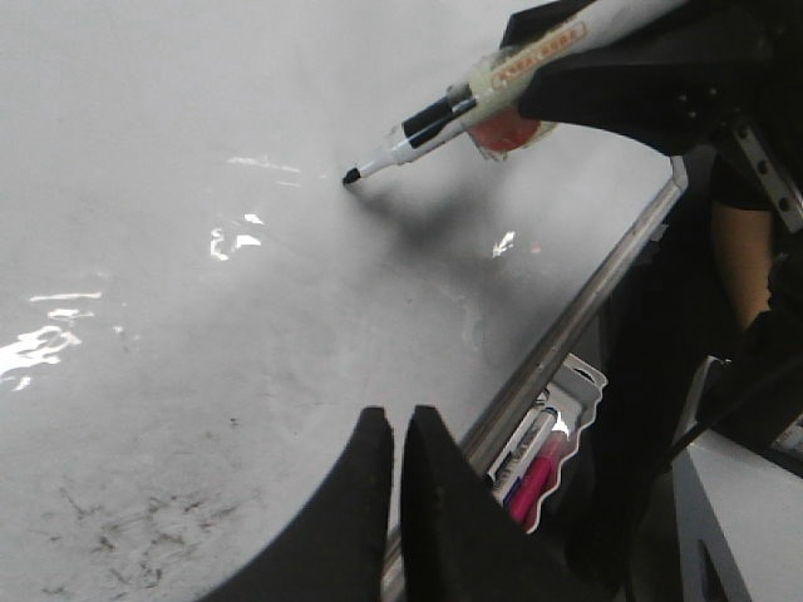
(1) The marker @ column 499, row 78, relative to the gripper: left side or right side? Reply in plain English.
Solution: In this image, the marker @ column 499, row 78 sits on the gripper's right.
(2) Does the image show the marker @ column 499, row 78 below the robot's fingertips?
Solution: No.
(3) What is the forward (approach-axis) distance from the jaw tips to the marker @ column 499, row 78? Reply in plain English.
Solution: Depth-wise, along the approach, the marker @ column 499, row 78 lies in front of the fingers by 12.5cm.
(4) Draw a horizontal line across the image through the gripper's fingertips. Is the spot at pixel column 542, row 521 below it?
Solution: Yes.
